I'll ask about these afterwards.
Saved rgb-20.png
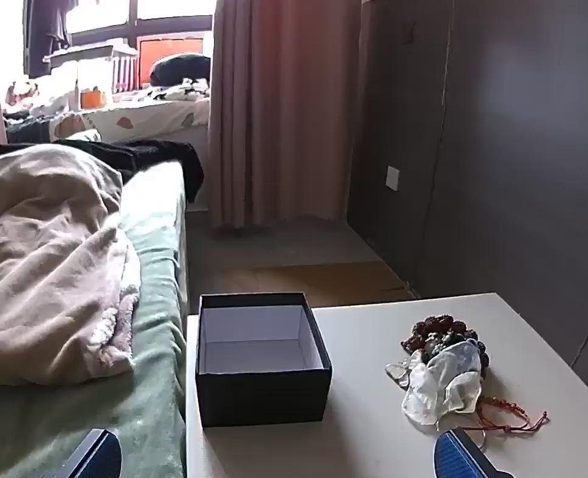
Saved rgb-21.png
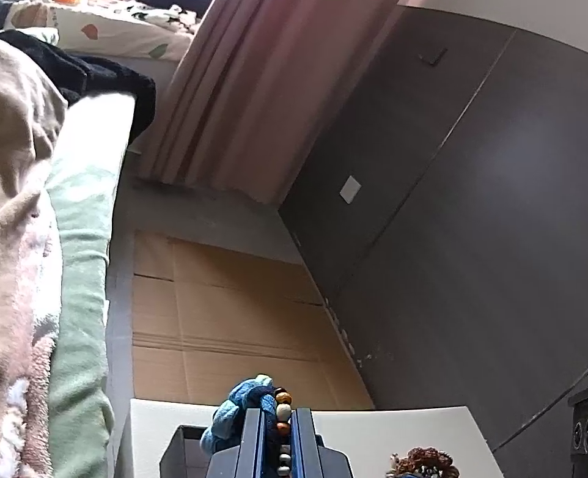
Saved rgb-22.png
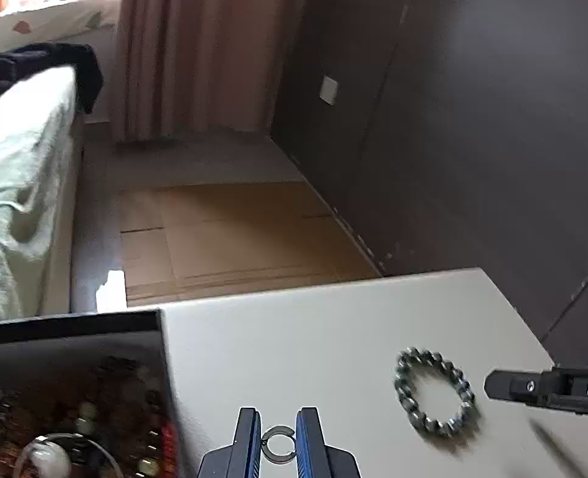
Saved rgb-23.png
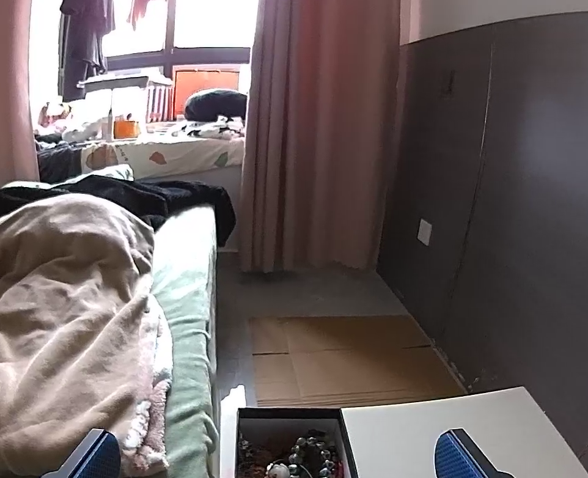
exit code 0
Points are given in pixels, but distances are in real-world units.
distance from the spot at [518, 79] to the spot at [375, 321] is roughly 107 centimetres
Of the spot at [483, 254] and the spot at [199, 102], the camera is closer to the spot at [483, 254].
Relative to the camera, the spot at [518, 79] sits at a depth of 90 centimetres.
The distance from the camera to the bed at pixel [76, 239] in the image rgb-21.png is 39 centimetres.
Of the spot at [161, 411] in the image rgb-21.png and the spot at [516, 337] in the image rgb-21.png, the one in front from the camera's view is the spot at [161, 411] in the image rgb-21.png.
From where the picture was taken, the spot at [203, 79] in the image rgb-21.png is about 131 centimetres away.
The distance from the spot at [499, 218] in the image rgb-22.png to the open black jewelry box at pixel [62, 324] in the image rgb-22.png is 78 centimetres.
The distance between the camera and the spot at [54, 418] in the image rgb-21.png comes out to 21 centimetres.
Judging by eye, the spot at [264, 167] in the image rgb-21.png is 164 centimetres from the camera.
